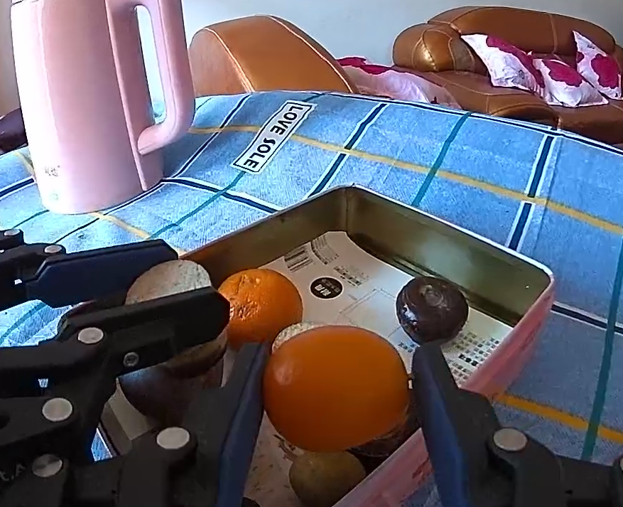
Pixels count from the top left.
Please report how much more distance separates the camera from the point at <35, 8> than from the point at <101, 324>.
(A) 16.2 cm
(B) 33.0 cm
A
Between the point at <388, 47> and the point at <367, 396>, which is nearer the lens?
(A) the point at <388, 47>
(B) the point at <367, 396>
B
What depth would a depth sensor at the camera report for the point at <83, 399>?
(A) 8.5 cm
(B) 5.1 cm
A
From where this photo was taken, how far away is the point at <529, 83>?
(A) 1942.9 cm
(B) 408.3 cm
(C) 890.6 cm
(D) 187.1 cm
D
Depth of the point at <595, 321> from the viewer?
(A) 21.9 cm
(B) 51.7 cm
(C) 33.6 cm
A
